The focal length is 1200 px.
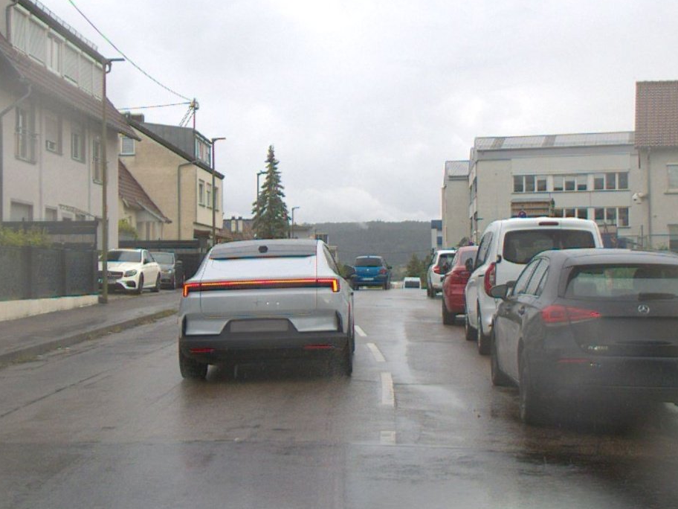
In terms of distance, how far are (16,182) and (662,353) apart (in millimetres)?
28708

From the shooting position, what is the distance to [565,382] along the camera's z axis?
9.79m

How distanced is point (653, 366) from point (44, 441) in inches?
193

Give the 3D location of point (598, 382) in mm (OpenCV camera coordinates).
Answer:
(2071, 973, 9774)

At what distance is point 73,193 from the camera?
41961 mm

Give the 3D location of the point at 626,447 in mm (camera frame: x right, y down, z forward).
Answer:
(2280, 1461, 9729)

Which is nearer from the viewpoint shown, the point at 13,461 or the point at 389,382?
the point at 13,461

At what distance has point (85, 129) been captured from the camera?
4397cm

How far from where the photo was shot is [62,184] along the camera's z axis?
4066cm

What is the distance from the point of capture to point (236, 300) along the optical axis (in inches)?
496

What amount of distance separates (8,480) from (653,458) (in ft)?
16.3

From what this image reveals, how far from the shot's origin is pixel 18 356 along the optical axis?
17391 millimetres

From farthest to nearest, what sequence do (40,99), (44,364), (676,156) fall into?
(676,156) → (40,99) → (44,364)

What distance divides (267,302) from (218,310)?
1.69 ft

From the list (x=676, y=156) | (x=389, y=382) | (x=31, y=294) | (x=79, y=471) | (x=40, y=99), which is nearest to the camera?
(x=79, y=471)

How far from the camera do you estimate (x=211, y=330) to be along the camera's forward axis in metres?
12.7

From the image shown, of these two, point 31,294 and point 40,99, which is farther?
point 40,99

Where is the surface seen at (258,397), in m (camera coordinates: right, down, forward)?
(-0.83, 1.39, 12.33)

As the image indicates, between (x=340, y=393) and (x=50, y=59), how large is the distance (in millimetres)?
30134

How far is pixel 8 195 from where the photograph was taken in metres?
34.8

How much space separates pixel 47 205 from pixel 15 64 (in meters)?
6.22

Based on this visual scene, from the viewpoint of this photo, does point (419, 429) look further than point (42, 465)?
Yes

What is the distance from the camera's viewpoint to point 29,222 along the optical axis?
104 ft
